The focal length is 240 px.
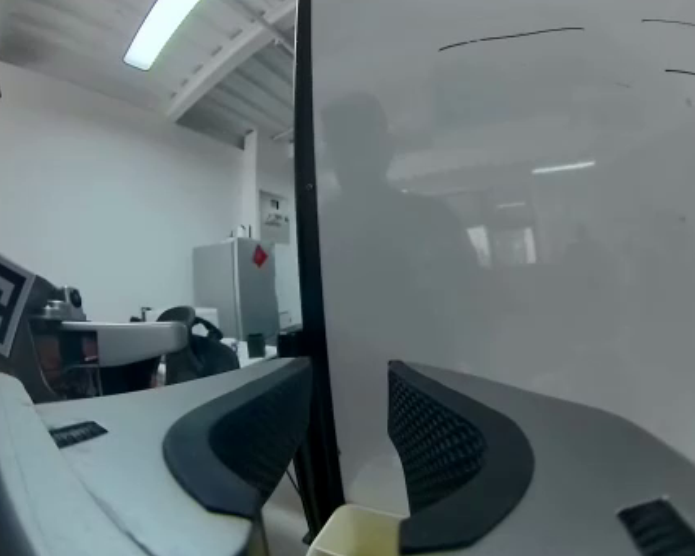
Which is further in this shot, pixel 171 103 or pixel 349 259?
pixel 171 103

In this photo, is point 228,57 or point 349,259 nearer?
point 349,259

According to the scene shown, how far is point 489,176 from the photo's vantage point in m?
0.138

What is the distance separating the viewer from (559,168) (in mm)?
118

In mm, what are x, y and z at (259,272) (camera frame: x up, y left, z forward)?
(40, 820, 2247)

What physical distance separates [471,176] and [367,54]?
0.151 meters

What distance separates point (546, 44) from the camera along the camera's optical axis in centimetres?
10.3

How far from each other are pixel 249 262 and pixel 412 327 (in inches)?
86.09

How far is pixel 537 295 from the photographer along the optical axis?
131 mm

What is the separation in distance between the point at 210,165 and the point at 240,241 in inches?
48.54

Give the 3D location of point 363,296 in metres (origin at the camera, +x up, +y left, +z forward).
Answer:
(-0.014, -0.012, 0.179)

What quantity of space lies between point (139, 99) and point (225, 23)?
4.206 ft

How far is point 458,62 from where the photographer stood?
13.5cm

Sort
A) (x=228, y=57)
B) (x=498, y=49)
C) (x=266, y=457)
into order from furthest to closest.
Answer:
(x=228, y=57), (x=498, y=49), (x=266, y=457)

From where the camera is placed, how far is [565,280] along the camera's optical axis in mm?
123

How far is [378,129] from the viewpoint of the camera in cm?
16.6

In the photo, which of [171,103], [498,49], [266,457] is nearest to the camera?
[266,457]

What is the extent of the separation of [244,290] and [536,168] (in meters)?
2.254

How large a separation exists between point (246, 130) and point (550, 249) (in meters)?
3.523

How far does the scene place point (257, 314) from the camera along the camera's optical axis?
2.272 meters

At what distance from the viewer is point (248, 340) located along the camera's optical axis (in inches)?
57.10

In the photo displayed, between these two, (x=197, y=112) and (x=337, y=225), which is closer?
(x=337, y=225)

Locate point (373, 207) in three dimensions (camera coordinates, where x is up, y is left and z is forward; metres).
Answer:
(0.051, -0.019, 0.172)
